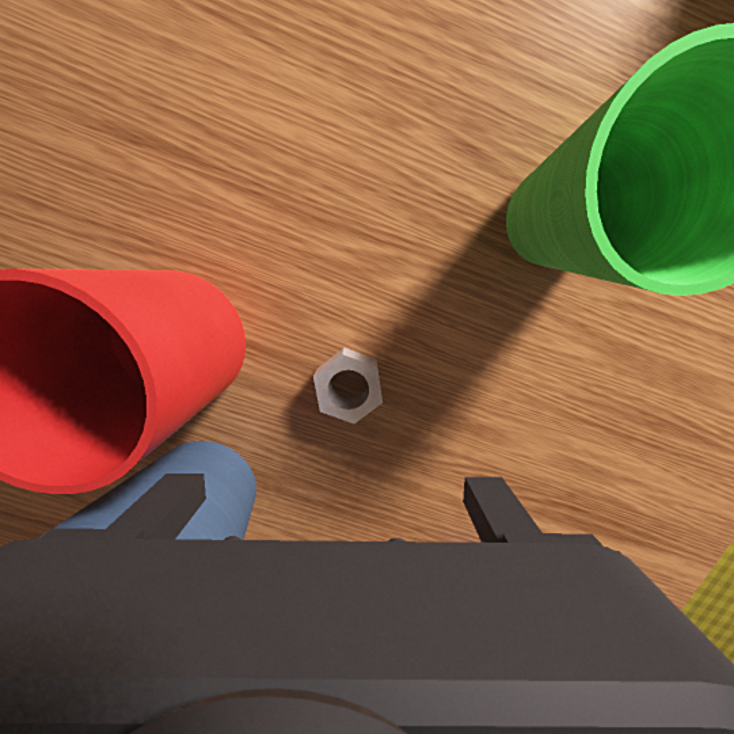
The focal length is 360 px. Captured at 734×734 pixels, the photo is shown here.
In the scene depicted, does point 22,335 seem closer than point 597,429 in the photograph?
Yes

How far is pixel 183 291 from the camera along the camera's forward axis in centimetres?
14.9

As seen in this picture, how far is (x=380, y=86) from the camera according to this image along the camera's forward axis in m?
0.161

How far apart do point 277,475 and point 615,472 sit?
199 mm

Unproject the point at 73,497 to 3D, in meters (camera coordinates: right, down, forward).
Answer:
(-0.173, 0.077, 0.212)

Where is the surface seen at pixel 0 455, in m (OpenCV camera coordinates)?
(-0.120, 0.029, 0.118)

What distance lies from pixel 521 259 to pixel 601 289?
0.149 ft

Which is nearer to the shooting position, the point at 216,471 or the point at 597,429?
the point at 216,471

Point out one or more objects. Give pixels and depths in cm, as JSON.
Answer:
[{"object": "mug", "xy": [91, 376], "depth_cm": 16.8}, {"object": "cup", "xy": [651, 177], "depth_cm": 14.2}, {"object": "nut", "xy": [342, 403], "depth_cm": 18.8}]

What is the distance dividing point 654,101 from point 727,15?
0.334ft

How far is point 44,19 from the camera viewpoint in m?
0.154

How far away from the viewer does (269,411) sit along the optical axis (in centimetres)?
20.0

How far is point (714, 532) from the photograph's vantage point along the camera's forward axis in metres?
0.223

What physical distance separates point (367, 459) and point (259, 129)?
0.573ft

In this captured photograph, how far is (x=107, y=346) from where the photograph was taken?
0.182 meters

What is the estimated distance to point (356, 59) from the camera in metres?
0.158

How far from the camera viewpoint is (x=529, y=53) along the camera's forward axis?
0.159 m

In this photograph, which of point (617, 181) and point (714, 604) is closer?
point (617, 181)
